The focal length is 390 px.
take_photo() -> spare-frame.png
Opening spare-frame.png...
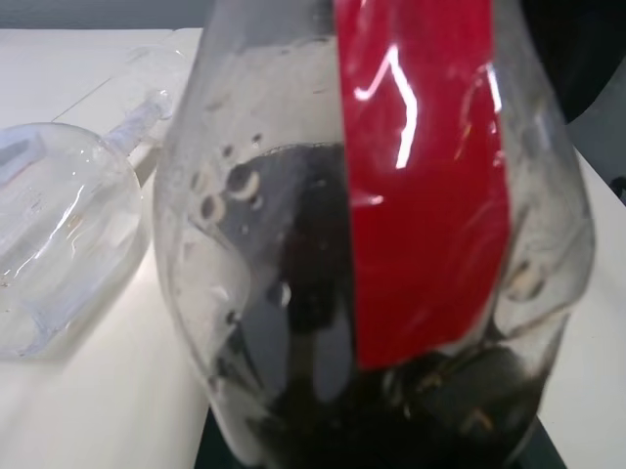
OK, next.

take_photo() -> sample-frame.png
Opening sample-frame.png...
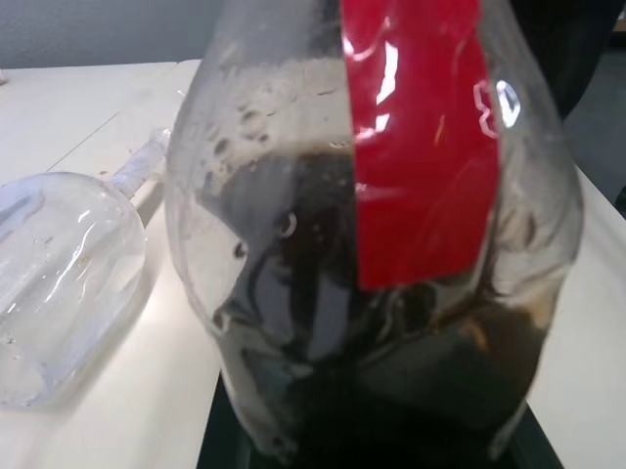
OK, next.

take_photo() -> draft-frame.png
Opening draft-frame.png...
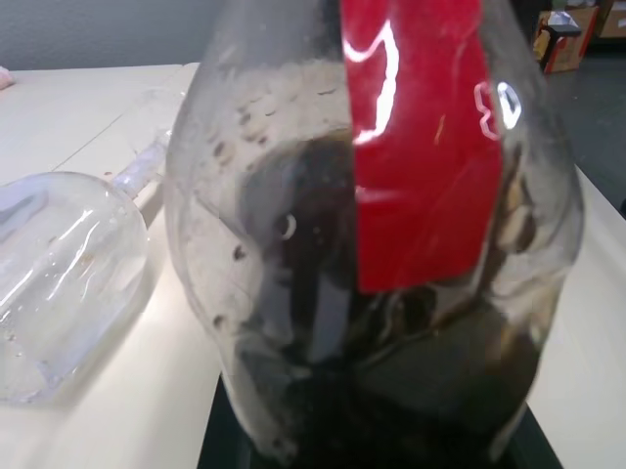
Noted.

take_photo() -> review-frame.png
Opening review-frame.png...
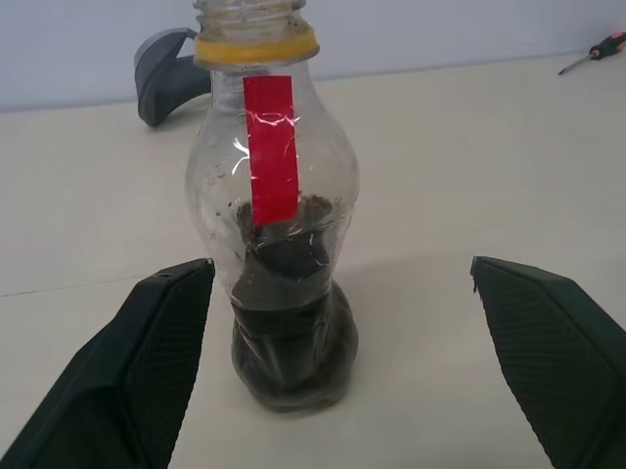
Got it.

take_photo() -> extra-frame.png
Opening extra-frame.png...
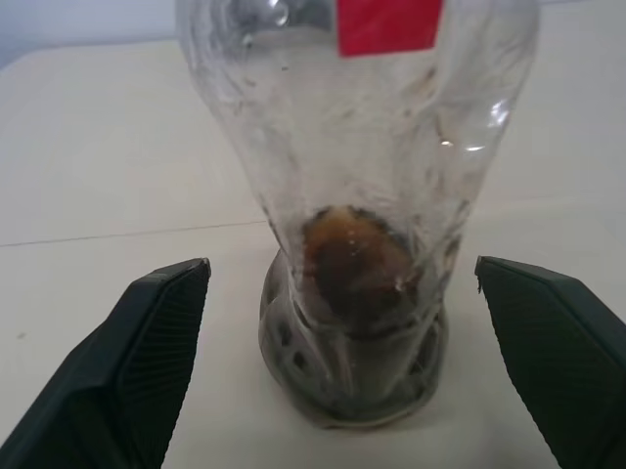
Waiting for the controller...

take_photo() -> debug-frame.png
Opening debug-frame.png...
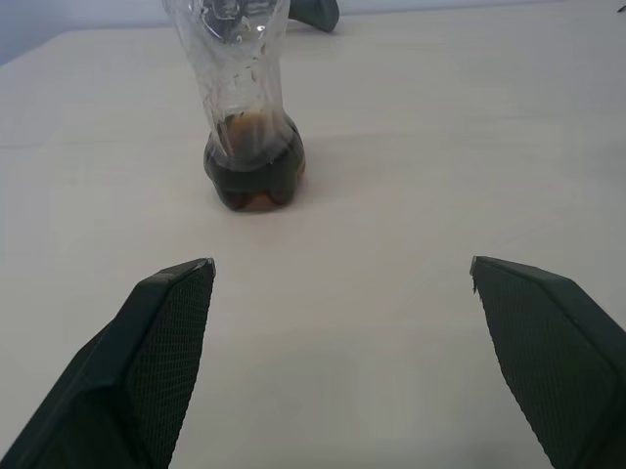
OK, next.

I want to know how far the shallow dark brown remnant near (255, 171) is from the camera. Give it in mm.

211 mm

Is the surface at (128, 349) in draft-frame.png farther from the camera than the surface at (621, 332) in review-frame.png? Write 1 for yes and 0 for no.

1

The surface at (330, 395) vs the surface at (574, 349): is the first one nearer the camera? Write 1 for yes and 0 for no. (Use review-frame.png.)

0

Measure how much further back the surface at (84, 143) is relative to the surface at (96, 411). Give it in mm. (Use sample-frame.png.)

218 mm

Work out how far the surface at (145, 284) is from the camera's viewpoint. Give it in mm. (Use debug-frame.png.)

76 mm

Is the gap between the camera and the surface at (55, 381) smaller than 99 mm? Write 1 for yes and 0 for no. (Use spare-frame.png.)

0

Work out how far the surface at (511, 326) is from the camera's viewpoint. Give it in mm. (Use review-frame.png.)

84 mm

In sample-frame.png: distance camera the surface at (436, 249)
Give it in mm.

99 mm

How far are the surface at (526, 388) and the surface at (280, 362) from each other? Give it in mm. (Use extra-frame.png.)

61 mm

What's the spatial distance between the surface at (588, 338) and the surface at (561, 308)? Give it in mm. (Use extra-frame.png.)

7 mm

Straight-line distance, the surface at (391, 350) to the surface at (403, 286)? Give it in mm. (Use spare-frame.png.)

16 mm

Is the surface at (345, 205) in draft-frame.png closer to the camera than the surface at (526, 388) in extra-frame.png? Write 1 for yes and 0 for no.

0

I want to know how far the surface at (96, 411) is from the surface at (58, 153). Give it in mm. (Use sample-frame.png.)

297 mm

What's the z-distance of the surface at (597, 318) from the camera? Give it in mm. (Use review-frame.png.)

66 mm

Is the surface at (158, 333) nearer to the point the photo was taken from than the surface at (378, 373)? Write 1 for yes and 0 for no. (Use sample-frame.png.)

0

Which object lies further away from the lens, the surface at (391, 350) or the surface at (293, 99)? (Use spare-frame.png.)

The surface at (293, 99)

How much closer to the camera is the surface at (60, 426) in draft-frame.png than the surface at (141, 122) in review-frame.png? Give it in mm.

276 mm

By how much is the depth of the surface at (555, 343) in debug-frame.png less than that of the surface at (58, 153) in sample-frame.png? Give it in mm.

302 mm

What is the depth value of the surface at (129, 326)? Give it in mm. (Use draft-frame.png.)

204 mm

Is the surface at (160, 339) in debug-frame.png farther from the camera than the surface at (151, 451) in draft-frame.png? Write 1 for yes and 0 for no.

0

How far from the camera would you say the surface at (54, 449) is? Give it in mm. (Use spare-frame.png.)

143 mm

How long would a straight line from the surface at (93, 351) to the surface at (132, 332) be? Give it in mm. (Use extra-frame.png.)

6 mm

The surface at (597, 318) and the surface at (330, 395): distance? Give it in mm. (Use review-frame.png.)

132 mm

